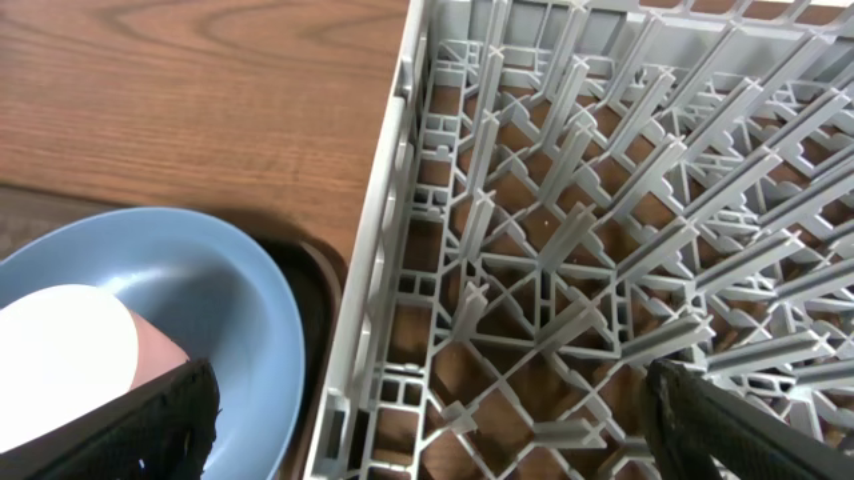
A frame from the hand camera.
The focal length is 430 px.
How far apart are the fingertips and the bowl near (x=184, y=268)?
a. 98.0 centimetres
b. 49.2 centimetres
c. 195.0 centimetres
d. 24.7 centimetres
d. 24.7 centimetres
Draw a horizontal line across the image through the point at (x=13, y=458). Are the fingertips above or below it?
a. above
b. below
a. above
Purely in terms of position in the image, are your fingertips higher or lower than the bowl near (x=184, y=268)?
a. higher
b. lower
b. lower
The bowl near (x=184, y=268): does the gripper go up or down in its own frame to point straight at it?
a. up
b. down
b. down
